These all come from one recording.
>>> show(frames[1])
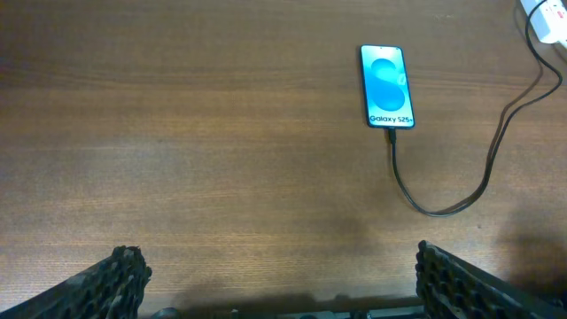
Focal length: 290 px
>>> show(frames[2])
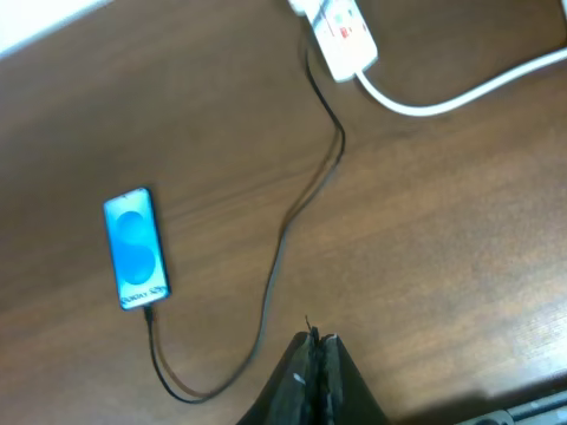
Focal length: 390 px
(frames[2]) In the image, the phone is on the left.
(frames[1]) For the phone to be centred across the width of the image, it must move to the left.
